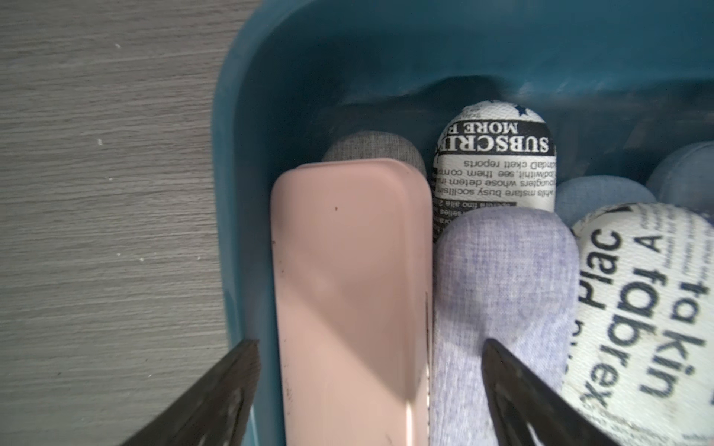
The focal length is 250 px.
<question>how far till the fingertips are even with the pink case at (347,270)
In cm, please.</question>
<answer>1.1 centimetres.</answer>
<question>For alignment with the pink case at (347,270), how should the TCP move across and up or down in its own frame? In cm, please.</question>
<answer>Left 0.6 centimetres / up 3.0 centimetres.</answer>
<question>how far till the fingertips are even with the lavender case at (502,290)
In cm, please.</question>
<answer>0.9 centimetres.</answer>
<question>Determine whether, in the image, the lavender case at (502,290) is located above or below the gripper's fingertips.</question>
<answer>Above.</answer>
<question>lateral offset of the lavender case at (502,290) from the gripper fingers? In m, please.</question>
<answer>Right 0.051 metres.</answer>
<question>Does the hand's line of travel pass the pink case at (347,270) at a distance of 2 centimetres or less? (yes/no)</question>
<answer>No.</answer>
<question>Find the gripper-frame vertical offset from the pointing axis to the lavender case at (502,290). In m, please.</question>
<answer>Up 0.023 metres.</answer>
